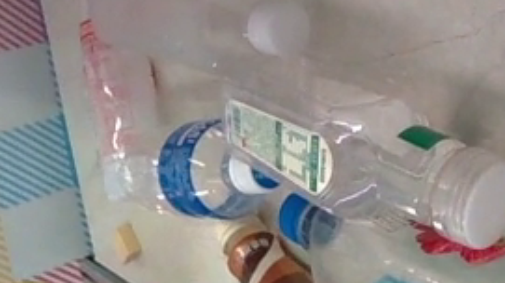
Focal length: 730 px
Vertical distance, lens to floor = 25.3 cm.
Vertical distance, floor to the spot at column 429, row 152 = 3.8 cm.
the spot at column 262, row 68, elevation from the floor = 4.3 cm.
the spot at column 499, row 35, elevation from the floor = 0.0 cm.
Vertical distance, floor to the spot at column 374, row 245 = 4.9 cm.
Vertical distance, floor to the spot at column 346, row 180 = 5.3 cm.
